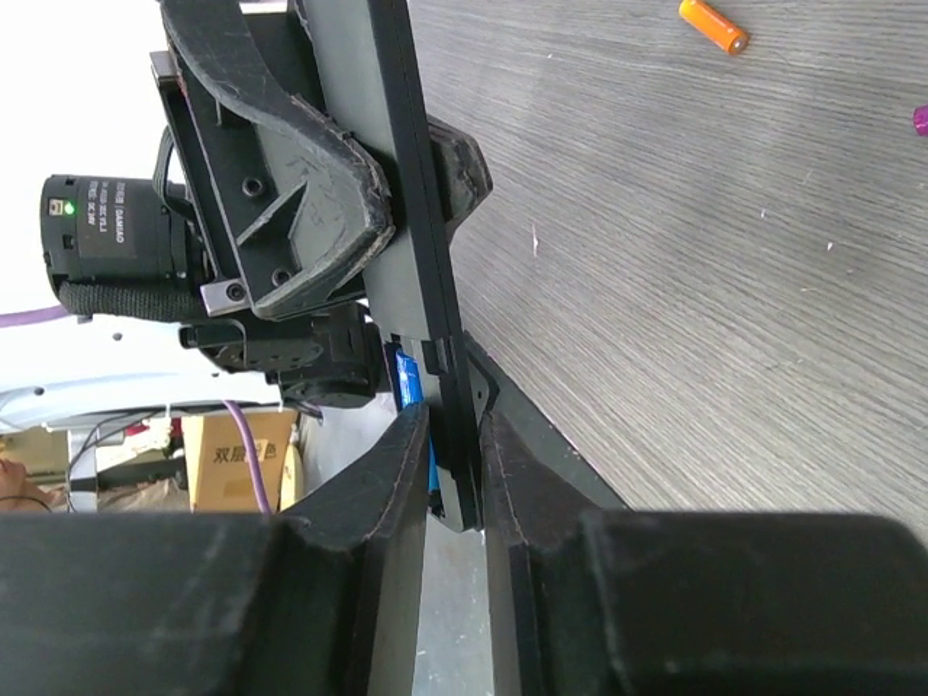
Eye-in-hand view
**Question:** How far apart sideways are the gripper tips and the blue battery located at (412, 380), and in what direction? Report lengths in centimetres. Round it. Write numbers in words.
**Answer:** left by one centimetre

